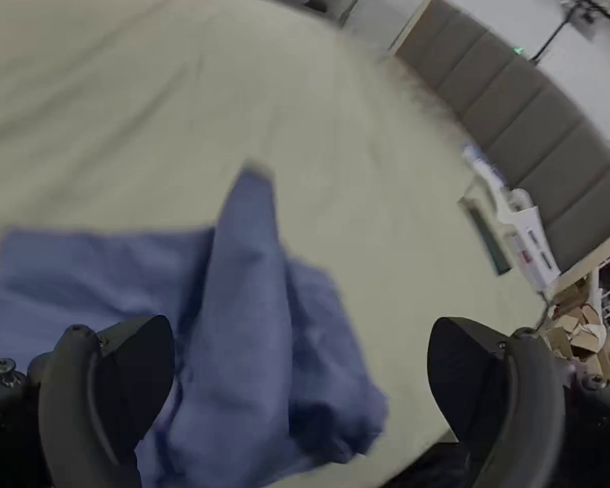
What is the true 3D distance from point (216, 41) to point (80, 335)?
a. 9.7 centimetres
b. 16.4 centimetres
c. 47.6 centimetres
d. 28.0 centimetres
c.
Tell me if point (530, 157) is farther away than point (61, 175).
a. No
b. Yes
b.
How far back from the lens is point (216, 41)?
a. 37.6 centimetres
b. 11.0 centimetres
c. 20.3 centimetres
a.
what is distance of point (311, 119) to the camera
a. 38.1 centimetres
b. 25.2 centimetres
a.
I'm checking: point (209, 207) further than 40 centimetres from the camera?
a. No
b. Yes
a.
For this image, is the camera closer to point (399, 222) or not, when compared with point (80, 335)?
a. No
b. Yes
a.
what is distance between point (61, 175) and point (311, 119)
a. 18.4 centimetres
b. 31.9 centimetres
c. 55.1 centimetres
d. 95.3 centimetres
b.
